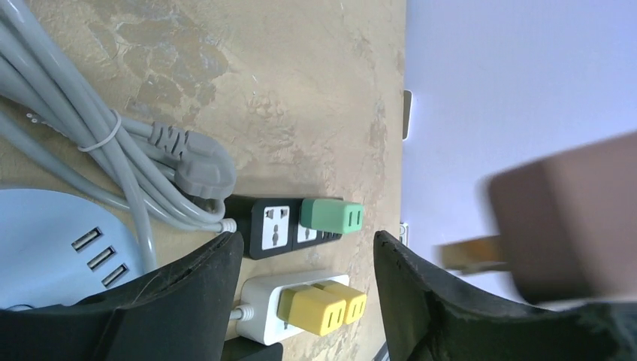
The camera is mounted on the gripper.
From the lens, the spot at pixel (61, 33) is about 0.16 m away.
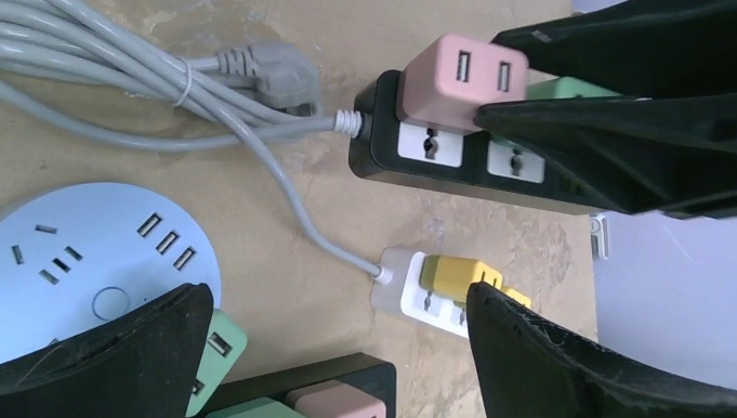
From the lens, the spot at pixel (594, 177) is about 0.19 m away.
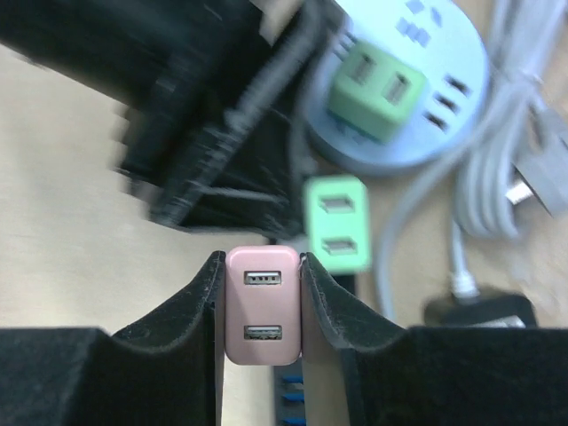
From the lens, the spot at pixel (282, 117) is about 0.14 m away.
